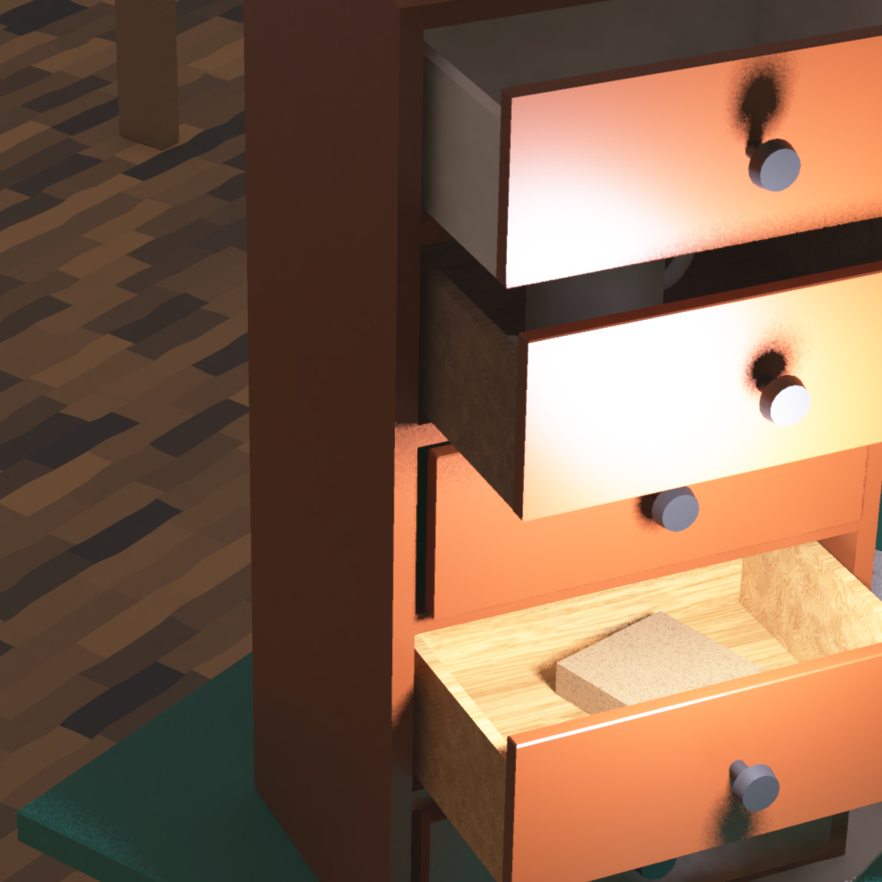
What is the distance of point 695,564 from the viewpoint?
6.209ft

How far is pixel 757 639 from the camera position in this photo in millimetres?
2025

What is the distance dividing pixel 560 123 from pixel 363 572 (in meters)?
0.357

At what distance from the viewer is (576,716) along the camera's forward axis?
1946 millimetres

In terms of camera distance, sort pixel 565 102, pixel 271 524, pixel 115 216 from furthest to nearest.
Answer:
pixel 115 216 → pixel 271 524 → pixel 565 102

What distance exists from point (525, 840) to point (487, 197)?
0.374 meters

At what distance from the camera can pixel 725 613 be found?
205.1 cm

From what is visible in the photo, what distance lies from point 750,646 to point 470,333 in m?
0.420

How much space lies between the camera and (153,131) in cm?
477.0

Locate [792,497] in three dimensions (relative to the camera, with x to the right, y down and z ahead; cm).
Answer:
(20.8, 3.3, 188.4)

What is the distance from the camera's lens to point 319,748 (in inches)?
77.81

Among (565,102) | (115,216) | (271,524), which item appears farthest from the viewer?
(115,216)

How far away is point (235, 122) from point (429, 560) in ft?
10.313

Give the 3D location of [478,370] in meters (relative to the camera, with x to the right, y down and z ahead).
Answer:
(0.020, -0.037, 1.687)

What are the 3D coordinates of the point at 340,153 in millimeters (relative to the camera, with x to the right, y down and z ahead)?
(-55, -157, 1747)

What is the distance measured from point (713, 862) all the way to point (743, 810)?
174mm

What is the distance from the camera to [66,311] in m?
4.317

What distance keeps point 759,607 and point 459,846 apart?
10.72 inches

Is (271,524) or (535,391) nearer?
(535,391)

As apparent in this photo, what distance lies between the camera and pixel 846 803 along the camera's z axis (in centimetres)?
186.5

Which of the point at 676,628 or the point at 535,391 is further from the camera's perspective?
the point at 676,628

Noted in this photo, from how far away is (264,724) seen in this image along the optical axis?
2070 millimetres

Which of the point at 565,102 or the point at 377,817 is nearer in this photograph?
the point at 565,102
